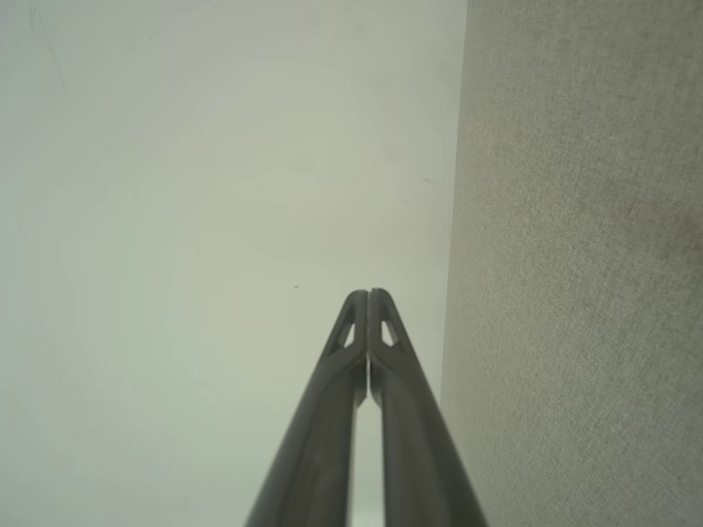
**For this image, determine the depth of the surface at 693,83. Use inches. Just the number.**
4.6

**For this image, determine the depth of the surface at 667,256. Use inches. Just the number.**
5.1

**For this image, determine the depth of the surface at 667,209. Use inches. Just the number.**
5.1

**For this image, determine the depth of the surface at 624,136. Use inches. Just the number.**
5.9

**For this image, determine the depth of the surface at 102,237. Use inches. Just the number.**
17.0

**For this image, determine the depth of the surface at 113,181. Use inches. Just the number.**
16.5

